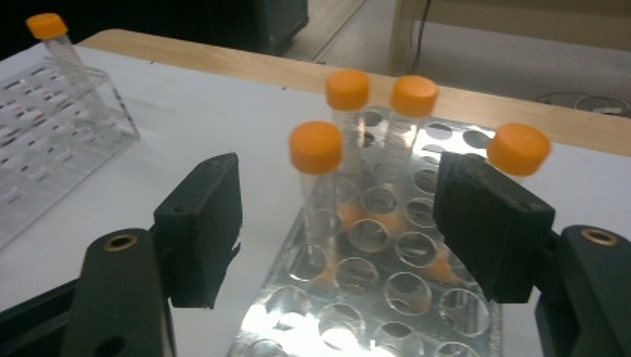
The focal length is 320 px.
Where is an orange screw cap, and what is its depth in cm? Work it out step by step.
Position in the image: (414, 92)
Endpoints: (394, 91), (435, 101)
Size in pixels = sqrt((435 - 394)^2 + (101 - 91)^2) = 42 px
True size ≈ 2.0 cm
Distance from the camera = focal length * true size / size in pixels = 320 * 2.0 / 42 = 15.2 cm
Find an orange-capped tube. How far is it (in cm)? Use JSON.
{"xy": [347, 82], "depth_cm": 15.0}
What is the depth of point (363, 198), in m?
0.178
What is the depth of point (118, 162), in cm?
30.5
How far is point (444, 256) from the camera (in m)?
0.151
